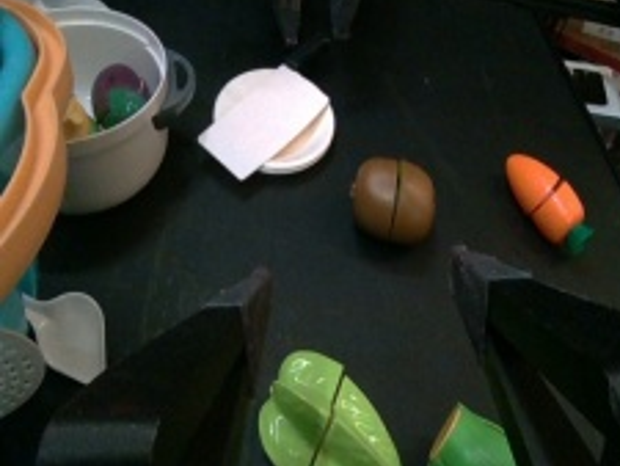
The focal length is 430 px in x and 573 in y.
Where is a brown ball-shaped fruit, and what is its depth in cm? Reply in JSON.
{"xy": [392, 199], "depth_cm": 32.3}
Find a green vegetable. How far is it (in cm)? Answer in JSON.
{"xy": [332, 437], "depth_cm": 21.8}
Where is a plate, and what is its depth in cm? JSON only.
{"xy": [241, 92], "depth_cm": 40.6}
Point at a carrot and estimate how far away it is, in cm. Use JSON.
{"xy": [541, 194], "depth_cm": 36.8}
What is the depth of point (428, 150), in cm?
42.7
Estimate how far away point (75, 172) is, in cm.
28.6
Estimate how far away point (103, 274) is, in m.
0.298
